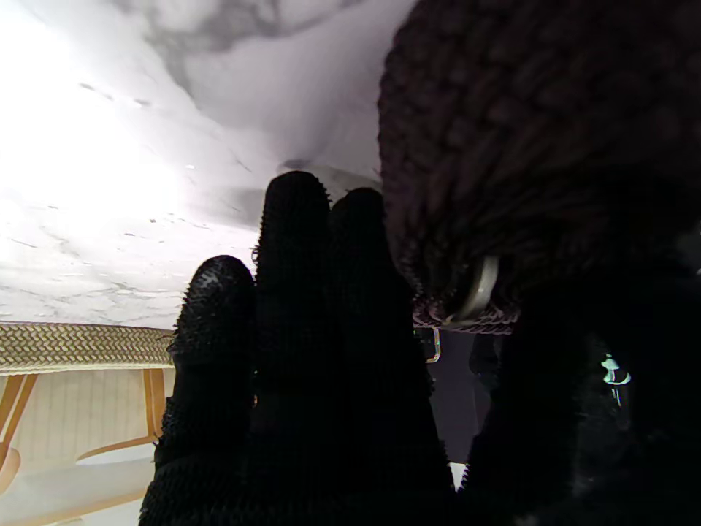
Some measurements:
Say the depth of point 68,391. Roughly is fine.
48 cm.
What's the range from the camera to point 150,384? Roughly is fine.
55 cm.
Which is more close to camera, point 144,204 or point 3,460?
Point 144,204.
